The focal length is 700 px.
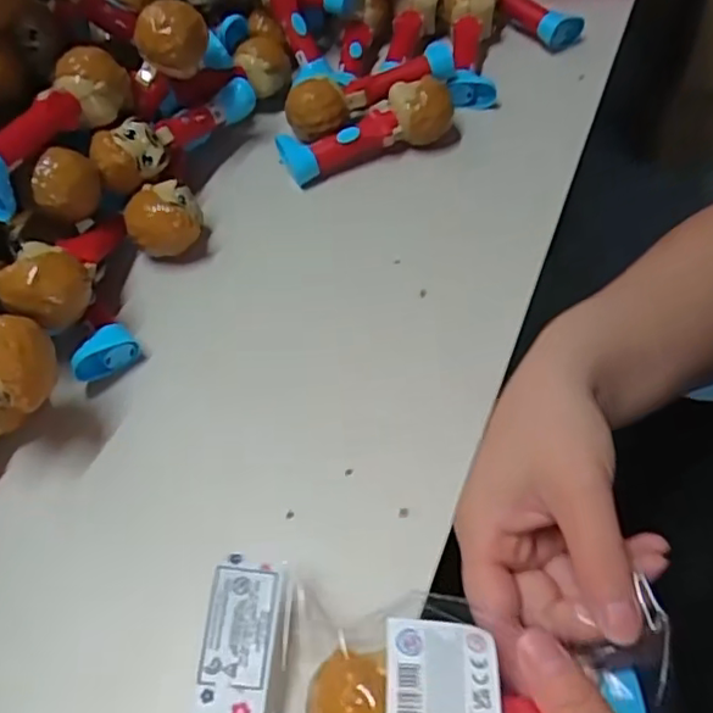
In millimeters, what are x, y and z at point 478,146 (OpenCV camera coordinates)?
(91, -156, 516)

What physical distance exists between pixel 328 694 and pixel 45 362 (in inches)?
7.74

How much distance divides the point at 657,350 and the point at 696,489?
12.9 cm

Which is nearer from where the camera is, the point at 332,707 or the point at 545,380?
the point at 332,707

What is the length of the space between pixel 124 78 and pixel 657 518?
420 millimetres

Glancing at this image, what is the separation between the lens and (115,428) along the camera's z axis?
1.243ft

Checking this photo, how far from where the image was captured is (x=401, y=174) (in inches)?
19.39

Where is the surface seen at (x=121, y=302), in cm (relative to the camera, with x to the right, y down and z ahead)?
(-14.7, -3.4, 43.5)

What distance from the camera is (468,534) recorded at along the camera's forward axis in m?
0.303

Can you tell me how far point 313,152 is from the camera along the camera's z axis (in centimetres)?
48.0

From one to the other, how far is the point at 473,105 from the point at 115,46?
0.262m

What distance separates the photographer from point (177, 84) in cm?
46.9

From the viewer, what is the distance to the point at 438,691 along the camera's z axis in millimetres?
253

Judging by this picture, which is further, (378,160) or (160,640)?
(378,160)

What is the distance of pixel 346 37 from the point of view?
21.85 inches

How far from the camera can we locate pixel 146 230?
0.423 meters

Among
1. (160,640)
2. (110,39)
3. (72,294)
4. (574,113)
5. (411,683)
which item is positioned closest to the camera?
(411,683)

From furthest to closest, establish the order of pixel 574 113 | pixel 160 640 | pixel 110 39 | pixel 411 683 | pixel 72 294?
pixel 574 113 → pixel 110 39 → pixel 72 294 → pixel 160 640 → pixel 411 683

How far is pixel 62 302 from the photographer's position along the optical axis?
0.365 meters

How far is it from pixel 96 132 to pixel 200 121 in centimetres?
7.8

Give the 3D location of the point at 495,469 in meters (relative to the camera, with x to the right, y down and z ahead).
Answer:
(0.060, 0.049, 0.304)

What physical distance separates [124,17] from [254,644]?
40.1 cm

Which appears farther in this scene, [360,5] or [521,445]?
[360,5]
